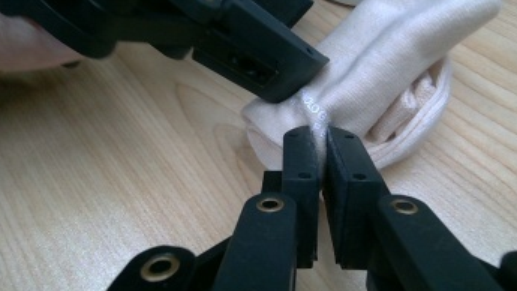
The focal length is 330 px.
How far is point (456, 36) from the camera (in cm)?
8.9
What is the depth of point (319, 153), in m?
0.089
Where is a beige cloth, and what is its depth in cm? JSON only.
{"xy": [376, 95], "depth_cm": 9.0}
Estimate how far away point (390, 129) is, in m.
0.099
